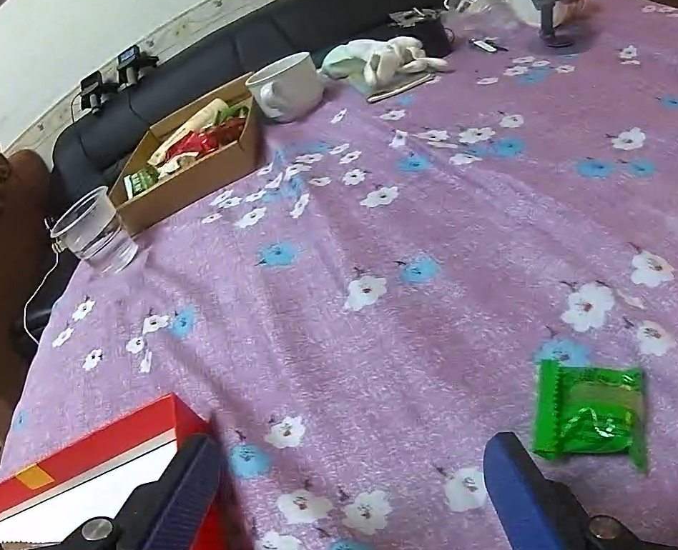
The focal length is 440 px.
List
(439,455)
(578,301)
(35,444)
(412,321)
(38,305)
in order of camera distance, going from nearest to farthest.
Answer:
(439,455), (578,301), (412,321), (35,444), (38,305)

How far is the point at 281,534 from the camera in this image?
0.150 meters

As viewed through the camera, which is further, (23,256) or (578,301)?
(23,256)

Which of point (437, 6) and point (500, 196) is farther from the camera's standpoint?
point (437, 6)

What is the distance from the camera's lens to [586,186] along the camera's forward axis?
0.233 metres

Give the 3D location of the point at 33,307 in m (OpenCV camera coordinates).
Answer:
(-0.911, 0.071, 1.084)

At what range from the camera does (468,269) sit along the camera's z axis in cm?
22.5

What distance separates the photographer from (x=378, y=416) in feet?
0.598

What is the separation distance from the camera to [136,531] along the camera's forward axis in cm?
6.9

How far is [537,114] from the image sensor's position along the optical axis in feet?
1.022

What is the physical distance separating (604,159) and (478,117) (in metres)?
0.121

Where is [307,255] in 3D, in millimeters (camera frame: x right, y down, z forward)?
(-21, -13, 287)

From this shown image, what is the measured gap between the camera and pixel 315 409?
0.646 feet

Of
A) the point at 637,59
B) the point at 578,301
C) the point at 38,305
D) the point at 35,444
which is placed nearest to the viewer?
the point at 578,301

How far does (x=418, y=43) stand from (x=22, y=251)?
140.9cm

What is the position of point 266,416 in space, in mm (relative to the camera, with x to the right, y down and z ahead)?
(-36, 68, 204)

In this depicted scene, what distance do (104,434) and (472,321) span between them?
19.4 centimetres

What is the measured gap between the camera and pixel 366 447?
0.174 meters

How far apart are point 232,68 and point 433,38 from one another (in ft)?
3.382

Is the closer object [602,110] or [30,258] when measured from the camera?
[602,110]

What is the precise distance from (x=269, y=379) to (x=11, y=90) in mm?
1925

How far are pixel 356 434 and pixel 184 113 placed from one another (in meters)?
0.637

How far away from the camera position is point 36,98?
139.4cm
